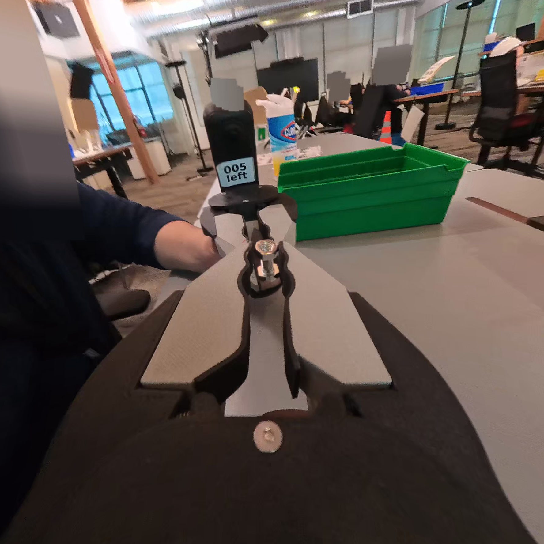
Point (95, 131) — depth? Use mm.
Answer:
2061 mm from the camera.
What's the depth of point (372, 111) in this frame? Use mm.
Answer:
Somewhere near 1977 mm.
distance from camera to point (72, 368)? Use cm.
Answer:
The depth is 28 cm.
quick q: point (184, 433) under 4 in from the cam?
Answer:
Yep
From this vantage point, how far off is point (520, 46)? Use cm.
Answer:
Roughly 226 cm from the viewpoint.
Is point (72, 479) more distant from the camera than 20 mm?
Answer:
Yep
